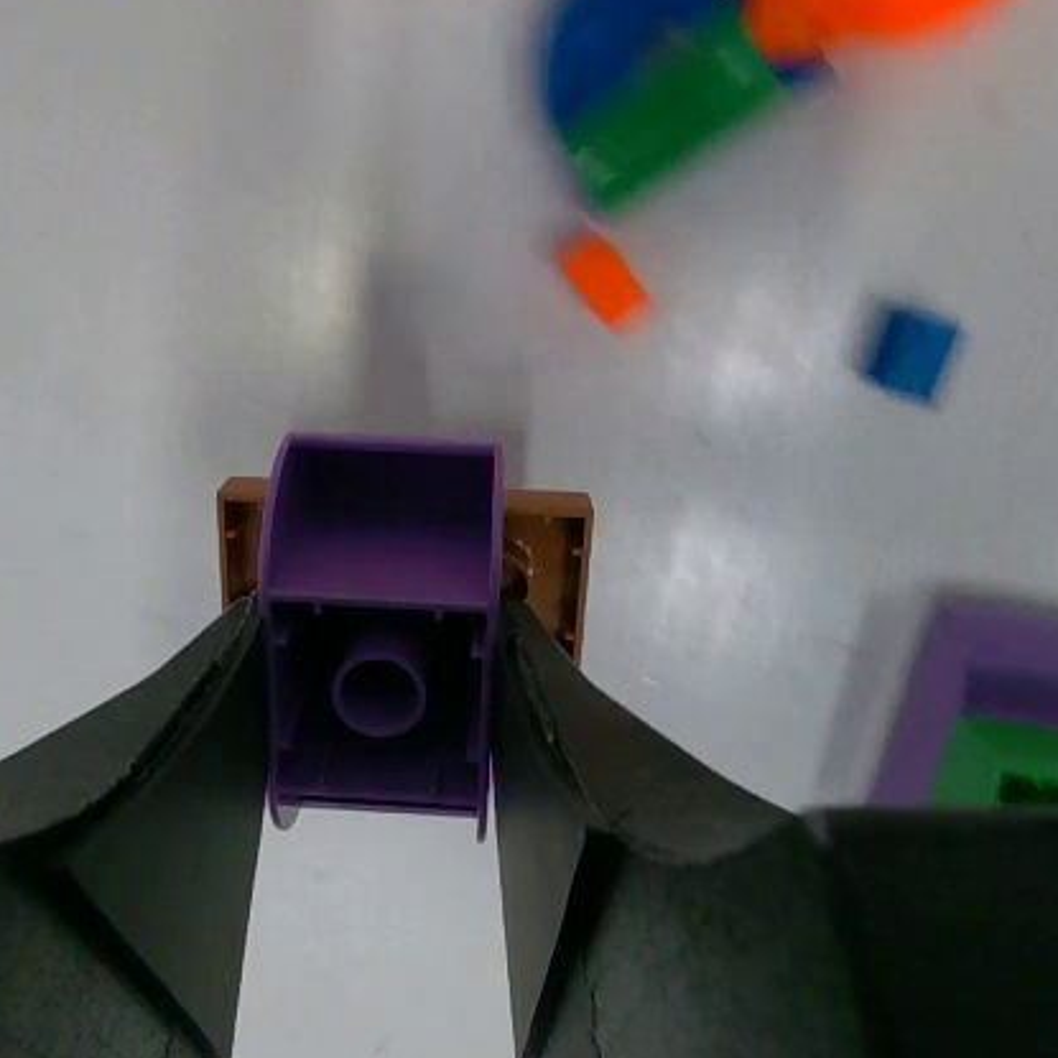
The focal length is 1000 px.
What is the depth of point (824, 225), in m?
0.191
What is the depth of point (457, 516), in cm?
14.8
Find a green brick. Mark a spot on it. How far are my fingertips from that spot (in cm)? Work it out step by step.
Where the fingertips would meet: at (382, 622), depth ≈ 14.9 cm
Green brick: at (707, 82), depth ≈ 15.6 cm
Ahead = object depth - fingertip depth = 15.6 - 14.9 = 0.7 cm
Right of the fingertips ≈ 5.1 cm
Down from the fingertips ≈ -8.4 cm
Distance = sqrt(ahead^2 + right^2 + down^2) = sqrt(0.7^2 + 5.1^2 + (-8.4)^2) = 9.9 cm
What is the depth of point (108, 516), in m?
0.216
